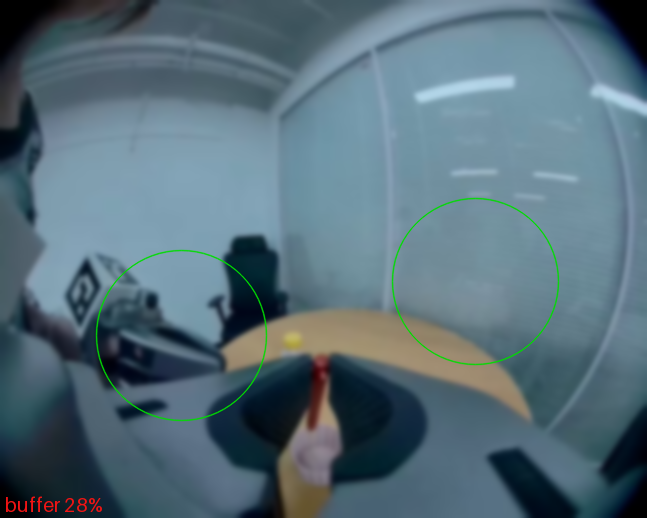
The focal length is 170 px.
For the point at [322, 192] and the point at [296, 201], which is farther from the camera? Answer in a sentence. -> Looking at the point at [322, 192] and the point at [296, 201], the one further back is the point at [296, 201].
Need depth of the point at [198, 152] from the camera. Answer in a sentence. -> Measured from the camera, the point at [198, 152] is 50.7 in away.
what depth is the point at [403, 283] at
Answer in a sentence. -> The z-distance from the camera to the point at [403, 283] is 32.8 in.
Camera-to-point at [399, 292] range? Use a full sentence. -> The camera's distance to the point at [399, 292] comes out to 33.8 in.
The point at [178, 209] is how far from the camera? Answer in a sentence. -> From the viewpoint of this photo, the point at [178, 209] is 49.3 in away.
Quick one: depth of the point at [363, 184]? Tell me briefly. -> The depth of the point at [363, 184] is 36.8 in.
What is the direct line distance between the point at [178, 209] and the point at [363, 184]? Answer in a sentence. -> The vector from the point at [178, 209] to the point at [363, 184] has a length of 64.1 in.
